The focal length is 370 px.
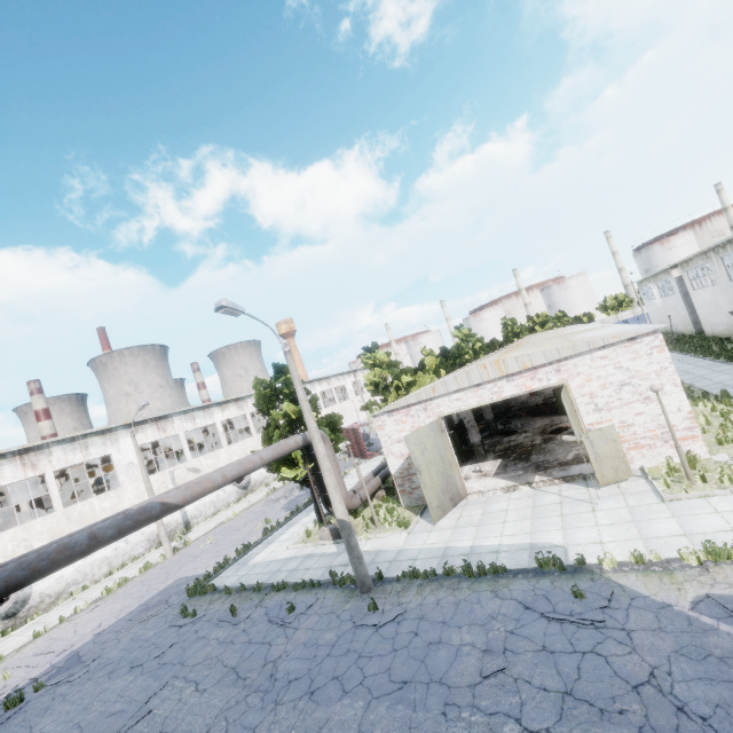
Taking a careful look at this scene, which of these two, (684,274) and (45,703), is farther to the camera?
(684,274)

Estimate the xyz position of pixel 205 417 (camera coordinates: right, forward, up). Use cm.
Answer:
(-1555, 3541, -492)

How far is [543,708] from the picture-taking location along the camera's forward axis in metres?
6.58

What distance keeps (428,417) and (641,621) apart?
10862 millimetres

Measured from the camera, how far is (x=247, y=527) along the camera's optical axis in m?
25.3

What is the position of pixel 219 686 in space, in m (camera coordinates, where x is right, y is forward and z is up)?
(-4.07, 10.12, -8.84)

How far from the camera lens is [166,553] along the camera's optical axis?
24312 mm

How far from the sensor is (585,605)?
336 inches

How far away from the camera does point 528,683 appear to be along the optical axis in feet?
23.5

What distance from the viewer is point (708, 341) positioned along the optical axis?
3353 centimetres

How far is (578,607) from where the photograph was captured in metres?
8.56

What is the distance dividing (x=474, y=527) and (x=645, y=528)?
5.49 metres

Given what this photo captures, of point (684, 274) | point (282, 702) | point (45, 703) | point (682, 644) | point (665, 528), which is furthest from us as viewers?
point (684, 274)

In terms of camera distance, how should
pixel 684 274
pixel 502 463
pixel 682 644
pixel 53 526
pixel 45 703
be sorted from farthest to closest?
pixel 684 274 → pixel 53 526 → pixel 502 463 → pixel 45 703 → pixel 682 644

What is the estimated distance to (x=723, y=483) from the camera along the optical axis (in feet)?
37.5

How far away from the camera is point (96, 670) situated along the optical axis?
1323 cm

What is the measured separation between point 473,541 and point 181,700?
9.90 meters

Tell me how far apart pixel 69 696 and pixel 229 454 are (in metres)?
24.6

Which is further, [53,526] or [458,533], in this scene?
[53,526]

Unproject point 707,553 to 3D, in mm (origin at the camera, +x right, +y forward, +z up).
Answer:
(8033, 8641, -4415)

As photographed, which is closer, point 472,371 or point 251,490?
point 472,371

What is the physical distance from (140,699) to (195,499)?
571 centimetres

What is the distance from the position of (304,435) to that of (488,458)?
11422mm
